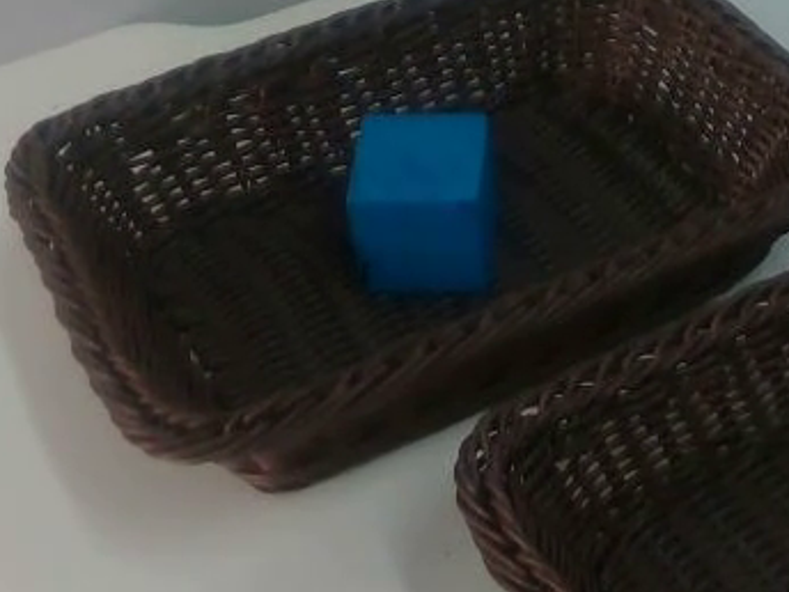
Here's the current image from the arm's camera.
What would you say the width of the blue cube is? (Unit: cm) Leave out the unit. 5.4
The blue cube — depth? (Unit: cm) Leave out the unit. 51.3
